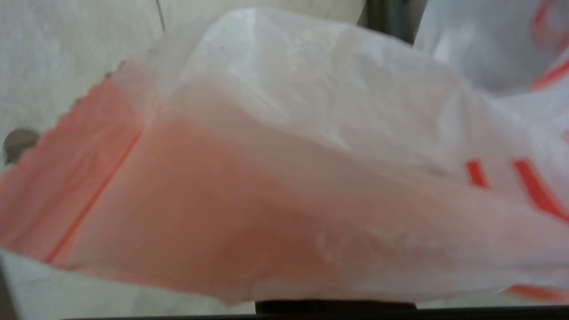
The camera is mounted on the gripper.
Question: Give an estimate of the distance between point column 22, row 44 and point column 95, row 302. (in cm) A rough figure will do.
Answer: 36 centimeters

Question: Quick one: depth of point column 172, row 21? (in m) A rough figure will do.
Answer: 0.36 meters

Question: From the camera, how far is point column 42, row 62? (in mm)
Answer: 370 millimeters

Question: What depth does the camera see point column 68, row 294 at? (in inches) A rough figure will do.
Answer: 16 inches

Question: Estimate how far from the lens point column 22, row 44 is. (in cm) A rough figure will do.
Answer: 37 centimeters

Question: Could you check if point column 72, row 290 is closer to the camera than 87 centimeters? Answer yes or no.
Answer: Yes

